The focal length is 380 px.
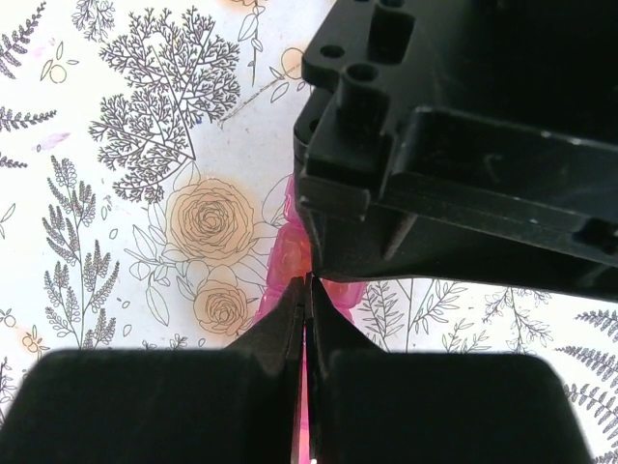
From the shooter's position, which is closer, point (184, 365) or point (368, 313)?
point (184, 365)

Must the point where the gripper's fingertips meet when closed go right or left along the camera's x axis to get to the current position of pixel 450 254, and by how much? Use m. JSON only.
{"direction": "right", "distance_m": 0.038}

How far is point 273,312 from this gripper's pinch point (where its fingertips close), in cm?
4.6

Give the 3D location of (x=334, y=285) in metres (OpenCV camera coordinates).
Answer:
(0.010, 0.019, 0.147)

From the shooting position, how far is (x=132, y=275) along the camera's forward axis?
0.177m

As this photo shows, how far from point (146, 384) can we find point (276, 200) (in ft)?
0.460

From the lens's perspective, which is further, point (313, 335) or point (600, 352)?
point (600, 352)

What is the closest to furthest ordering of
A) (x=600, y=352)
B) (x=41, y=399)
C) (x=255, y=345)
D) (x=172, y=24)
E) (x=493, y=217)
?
(x=41, y=399), (x=493, y=217), (x=255, y=345), (x=172, y=24), (x=600, y=352)

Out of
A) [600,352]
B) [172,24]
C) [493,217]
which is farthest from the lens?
[600,352]

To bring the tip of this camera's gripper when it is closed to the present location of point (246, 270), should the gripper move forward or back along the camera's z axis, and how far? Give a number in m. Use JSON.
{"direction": "forward", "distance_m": 0.027}

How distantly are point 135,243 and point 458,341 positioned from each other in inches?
6.25

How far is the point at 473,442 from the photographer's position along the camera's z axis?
0.097ft

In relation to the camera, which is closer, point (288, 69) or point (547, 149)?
point (547, 149)

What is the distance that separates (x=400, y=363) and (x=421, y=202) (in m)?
0.033

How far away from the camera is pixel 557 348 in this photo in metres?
0.180

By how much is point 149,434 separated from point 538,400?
0.032 metres

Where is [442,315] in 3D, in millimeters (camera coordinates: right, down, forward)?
(63, 37, 178)

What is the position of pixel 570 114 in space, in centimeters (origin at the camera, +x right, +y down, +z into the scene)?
(2.9, -1.3, 4.1)

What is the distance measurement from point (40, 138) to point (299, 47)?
0.121 meters

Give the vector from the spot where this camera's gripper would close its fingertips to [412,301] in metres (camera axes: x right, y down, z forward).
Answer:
(0.050, 0.011, 0.028)

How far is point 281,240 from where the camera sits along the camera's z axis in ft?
0.508

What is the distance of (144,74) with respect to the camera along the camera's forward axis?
160 mm

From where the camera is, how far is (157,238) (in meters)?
0.174

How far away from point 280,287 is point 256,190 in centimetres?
4.4

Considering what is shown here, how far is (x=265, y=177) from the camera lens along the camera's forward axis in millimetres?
168

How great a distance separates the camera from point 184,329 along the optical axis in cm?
18.2

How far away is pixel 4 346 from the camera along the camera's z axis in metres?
0.186
